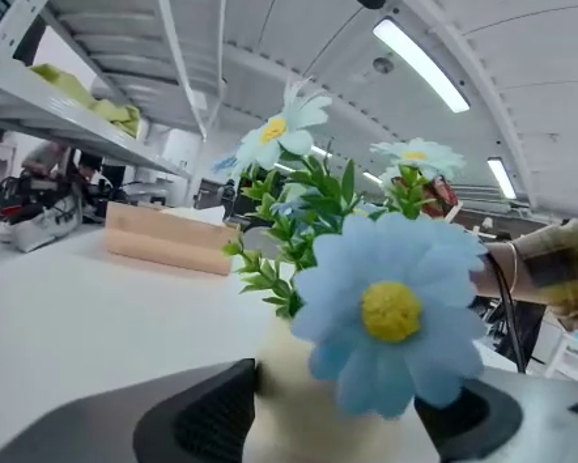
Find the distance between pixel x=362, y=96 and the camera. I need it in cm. Approximately 252.1cm.
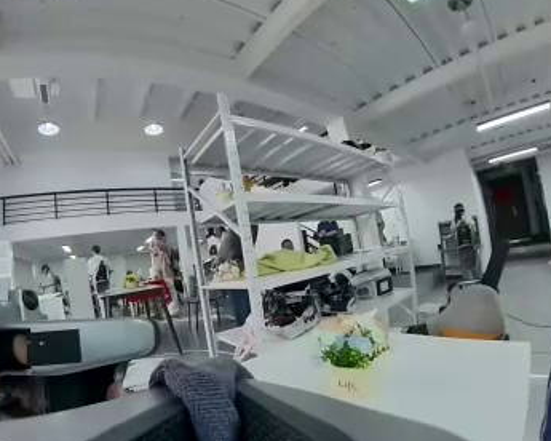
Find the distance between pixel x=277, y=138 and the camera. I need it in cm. Approximately 154.8cm.
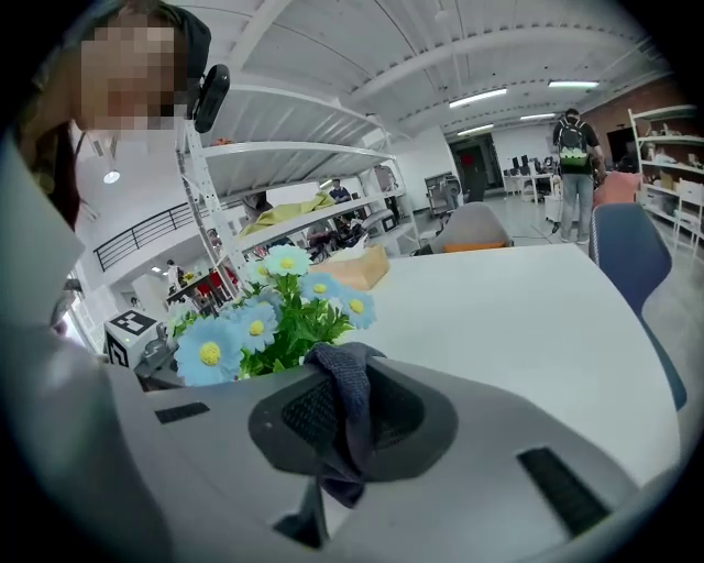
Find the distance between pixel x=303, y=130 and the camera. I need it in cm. Approximately 119.5cm.
